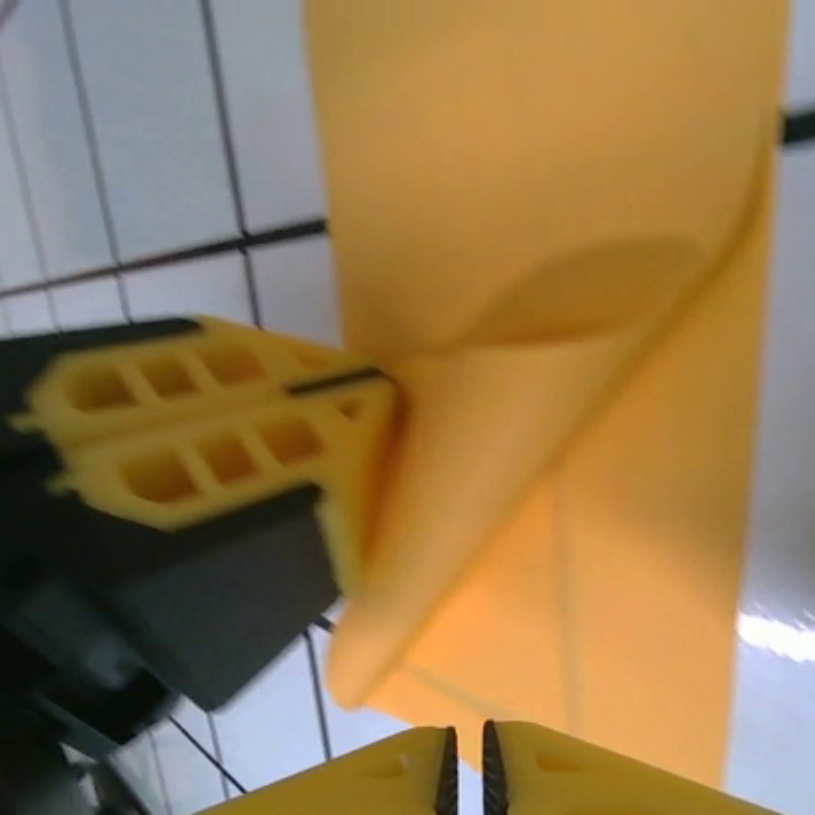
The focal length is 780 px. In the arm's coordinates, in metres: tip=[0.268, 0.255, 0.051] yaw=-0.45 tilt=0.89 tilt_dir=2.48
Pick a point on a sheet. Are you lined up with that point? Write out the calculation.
Sheet: pixel (613, 177)
Where the gripper would land if it went straight down: (677, 649)
Error right in the picture ≈ -0.013 m
Error up in the picture ≈ 0.068 m
Picture right, in the arm's axes = (cos(yaw), sin(yaw)) = (cos(-0.45), sin(-0.45)) = (0.900, -0.435)
Picture up, in the arm's axes = (-sin(yaw), cos(yaw)) = (0.435, 0.900)
Move = error right × picture right + error up × picture up = -0.013 × (0.900, -0.435) + 0.068 × (0.435, 0.900) = (0.018, 0.067) m
Goal = tip + move = (0.268, 0.255) + (0.018, 0.067) = (0.286, 0.322) m
Length of the move = √(0.018² + 0.067²) = 0.069 m
Lined up (within 0.02 m)? 0.069 ≥ 0.02, so no
